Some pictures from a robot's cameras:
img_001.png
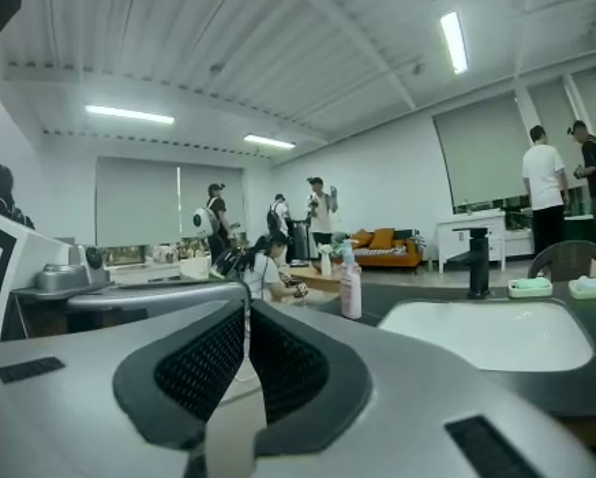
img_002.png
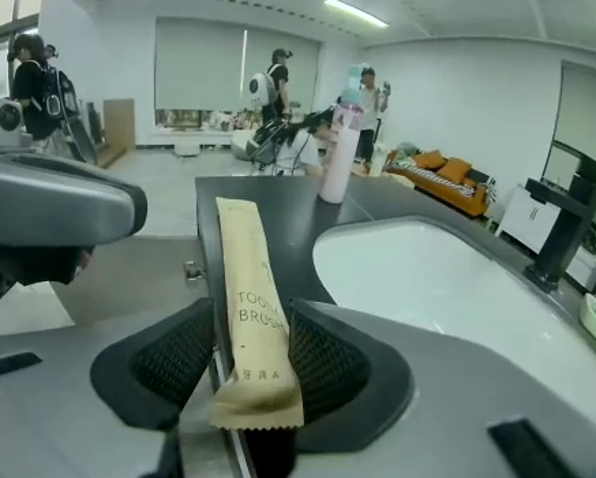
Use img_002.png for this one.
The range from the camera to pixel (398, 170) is 3.32m.
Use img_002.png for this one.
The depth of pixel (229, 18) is 2.25m.
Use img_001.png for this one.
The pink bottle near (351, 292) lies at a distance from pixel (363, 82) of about 3.29m.
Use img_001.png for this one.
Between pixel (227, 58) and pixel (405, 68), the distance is 2.49m.
